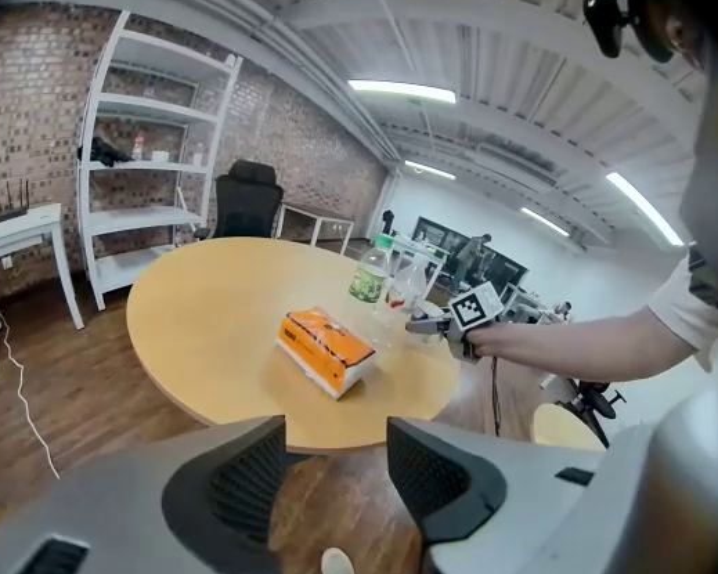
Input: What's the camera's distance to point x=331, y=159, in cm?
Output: 363
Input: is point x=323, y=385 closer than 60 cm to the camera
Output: yes
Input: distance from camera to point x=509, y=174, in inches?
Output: 125
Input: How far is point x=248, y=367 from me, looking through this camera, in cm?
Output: 30
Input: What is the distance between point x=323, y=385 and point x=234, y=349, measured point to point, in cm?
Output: 17
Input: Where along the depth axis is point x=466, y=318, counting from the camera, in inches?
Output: 15
